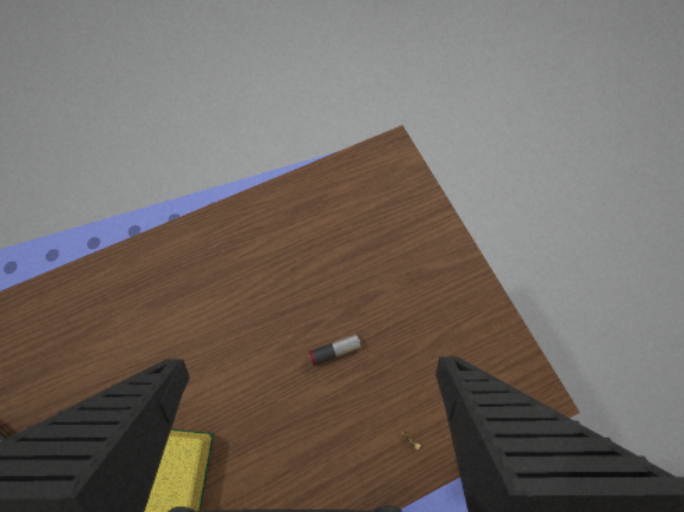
(1) Depth of the battery at x=334, y=349 from the viewer? Reply in plain English.
Solution: 33.0 cm from the camera.
(2) What's the distance from my viewpoint to the surface at x=9, y=328? Reply in plain English.
Solution: Roughly 35.3 cm.
(3) The sponge at x=180, y=473 or the surface at x=50, y=145, farther from camera? Reply in plain English.
Solution: The surface at x=50, y=145 lies farther out.
